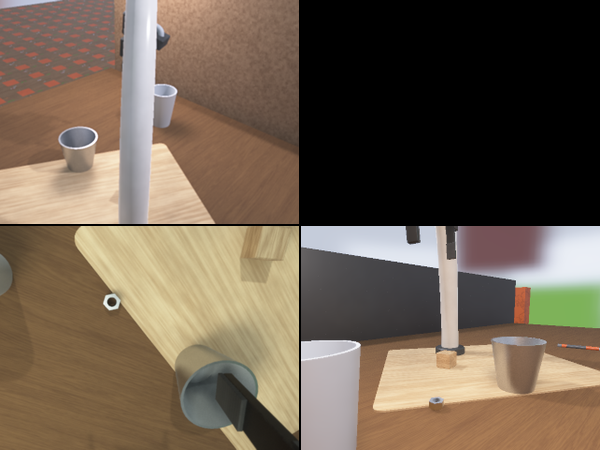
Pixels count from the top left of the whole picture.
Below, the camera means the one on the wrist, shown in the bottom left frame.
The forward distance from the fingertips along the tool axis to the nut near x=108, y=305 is 20 centimeters.
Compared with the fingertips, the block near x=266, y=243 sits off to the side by 17 centimeters to the right.
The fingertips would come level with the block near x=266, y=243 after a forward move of 18 centimeters.
